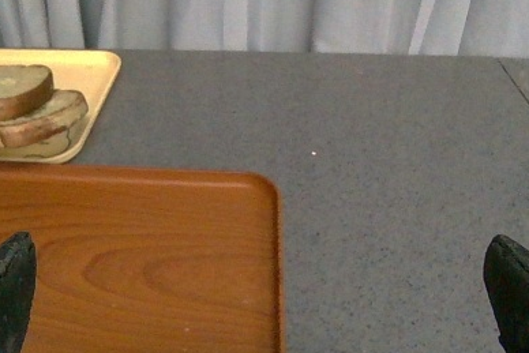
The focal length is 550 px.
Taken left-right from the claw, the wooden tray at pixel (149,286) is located 5.7 cm left.
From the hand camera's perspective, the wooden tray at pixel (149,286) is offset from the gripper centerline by 22.6 cm down.
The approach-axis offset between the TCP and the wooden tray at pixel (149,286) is 20.6 cm.
